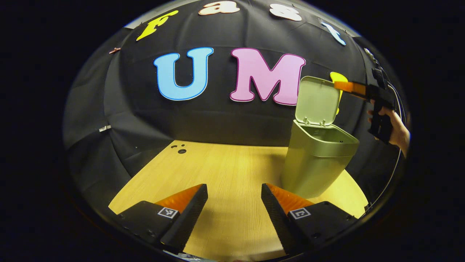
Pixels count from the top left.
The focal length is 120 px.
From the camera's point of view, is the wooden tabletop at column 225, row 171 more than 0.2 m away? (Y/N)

Y

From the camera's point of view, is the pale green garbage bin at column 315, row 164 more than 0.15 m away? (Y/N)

Y

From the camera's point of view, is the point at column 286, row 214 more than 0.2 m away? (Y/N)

N

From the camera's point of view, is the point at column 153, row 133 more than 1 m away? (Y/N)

N

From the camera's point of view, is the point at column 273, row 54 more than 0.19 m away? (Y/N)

Y

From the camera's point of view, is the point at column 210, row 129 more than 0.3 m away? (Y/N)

Y

